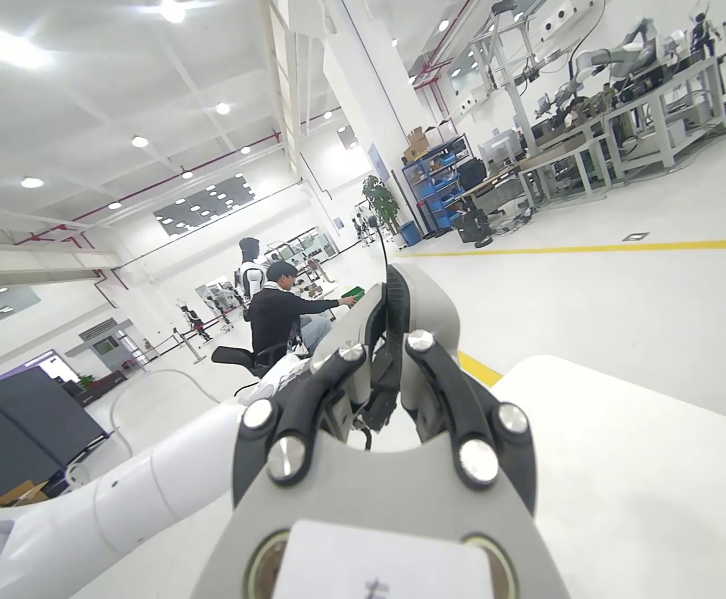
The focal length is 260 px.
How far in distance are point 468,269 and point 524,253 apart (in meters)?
0.612

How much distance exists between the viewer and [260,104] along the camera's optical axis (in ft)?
18.855

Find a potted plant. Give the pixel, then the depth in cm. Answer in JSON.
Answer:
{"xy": [379, 199], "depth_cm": 560.1}

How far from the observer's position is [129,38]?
3.396 metres

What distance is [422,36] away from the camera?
17.882ft

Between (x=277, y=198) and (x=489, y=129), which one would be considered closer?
(x=489, y=129)

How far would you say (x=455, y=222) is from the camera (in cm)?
405.0

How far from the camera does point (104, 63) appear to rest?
346.0 centimetres

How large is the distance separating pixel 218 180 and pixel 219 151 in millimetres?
689

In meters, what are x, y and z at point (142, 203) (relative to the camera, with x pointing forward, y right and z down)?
(5.909, -5.669, -1.783)

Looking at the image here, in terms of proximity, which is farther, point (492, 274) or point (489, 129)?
point (489, 129)

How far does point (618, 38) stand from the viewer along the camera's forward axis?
387.0cm

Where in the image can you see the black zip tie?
(385,252)

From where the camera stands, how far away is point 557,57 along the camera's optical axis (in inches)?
129.32

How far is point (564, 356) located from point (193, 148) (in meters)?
7.660

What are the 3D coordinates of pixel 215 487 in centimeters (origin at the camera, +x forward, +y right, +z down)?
(26.9, -18.1, 22.1)

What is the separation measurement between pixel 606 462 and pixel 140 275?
829.6 centimetres

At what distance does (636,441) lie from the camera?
32.5cm

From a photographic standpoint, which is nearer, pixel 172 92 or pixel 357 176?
pixel 172 92
